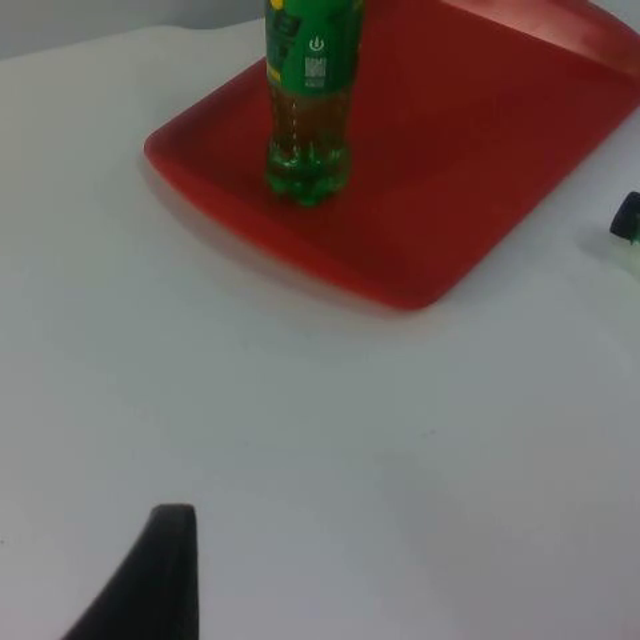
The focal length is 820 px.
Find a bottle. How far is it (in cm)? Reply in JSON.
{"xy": [312, 34], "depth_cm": 46.8}
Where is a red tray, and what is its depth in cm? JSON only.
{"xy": [484, 100], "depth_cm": 64.5}
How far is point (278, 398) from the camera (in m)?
0.479
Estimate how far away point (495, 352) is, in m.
0.492
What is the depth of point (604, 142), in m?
0.609
